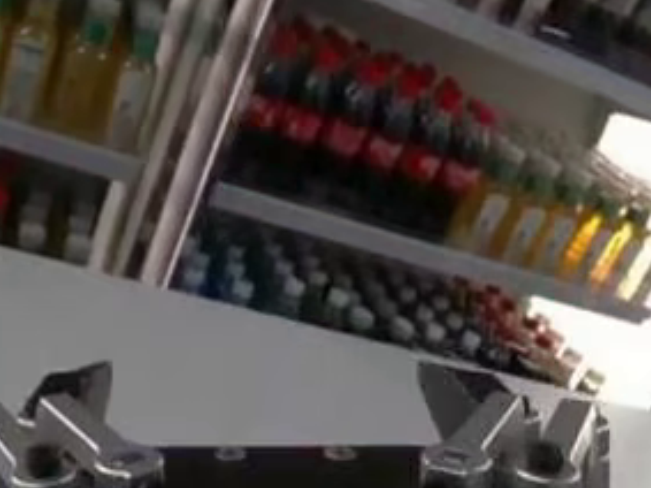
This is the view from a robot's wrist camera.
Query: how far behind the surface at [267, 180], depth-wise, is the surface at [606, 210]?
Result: about 0.22 metres
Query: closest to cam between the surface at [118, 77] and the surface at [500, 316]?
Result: the surface at [118, 77]
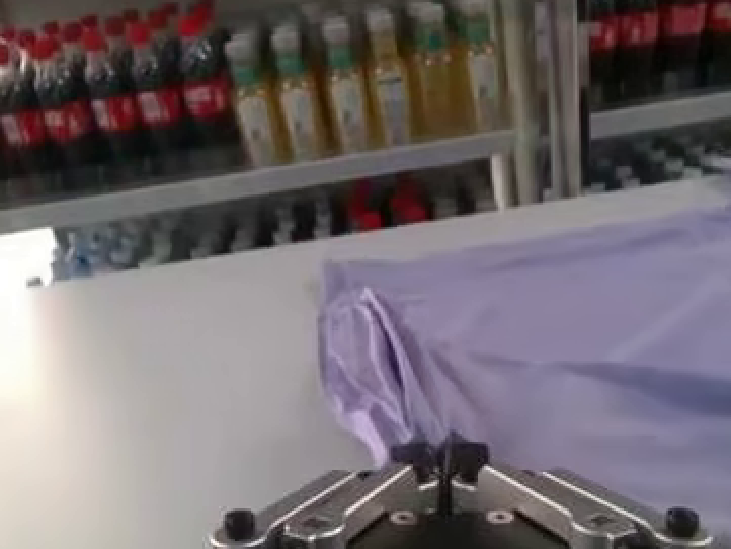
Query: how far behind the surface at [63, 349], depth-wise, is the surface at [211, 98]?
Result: about 0.58 metres
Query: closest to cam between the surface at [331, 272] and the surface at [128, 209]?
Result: the surface at [331, 272]
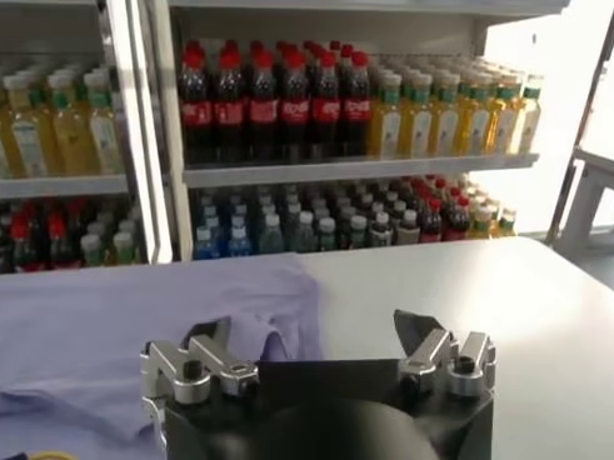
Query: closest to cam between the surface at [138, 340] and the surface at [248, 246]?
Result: the surface at [138, 340]
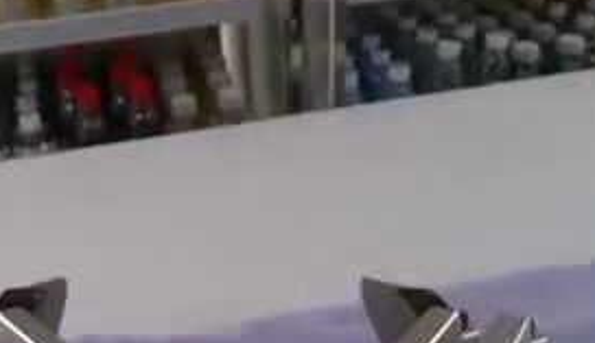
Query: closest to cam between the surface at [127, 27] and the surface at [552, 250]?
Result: the surface at [552, 250]
